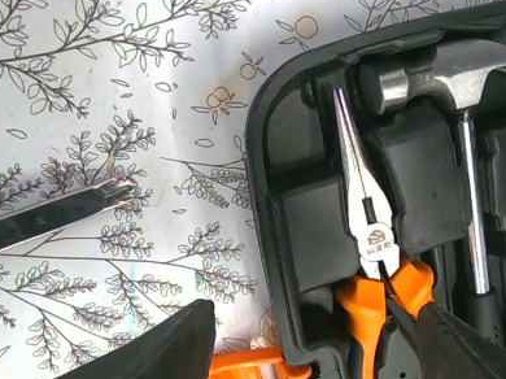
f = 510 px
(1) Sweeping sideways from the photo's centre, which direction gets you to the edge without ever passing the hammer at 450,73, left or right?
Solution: left
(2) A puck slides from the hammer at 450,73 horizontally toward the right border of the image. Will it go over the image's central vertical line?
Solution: no
